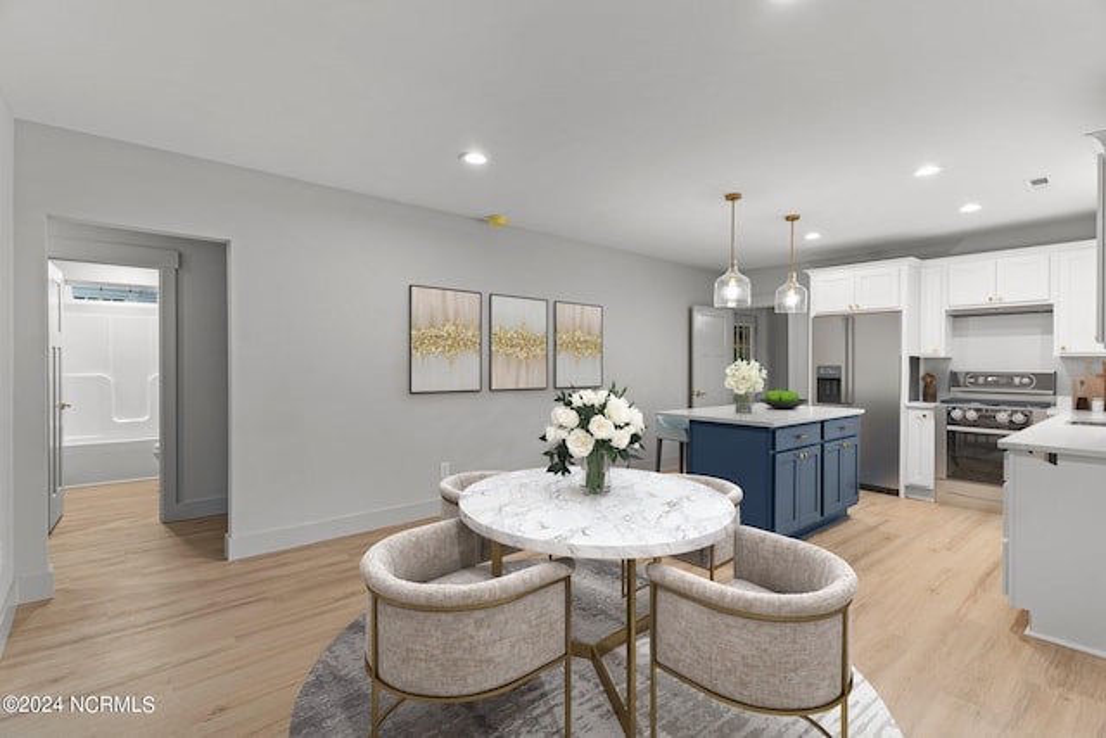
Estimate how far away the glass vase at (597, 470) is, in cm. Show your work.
Edge pixels: (596, 451), (594, 494)
Actual span ≈ 17.6 cm
Span in pixels = √((596 − 594)² + (494 − 451)²) = 43 px
Focal length ≈ 550 px
Depth = focal length × actual span ÷ span in pixels = 550 × 17.6 ÷ 43 = 225.1 cm
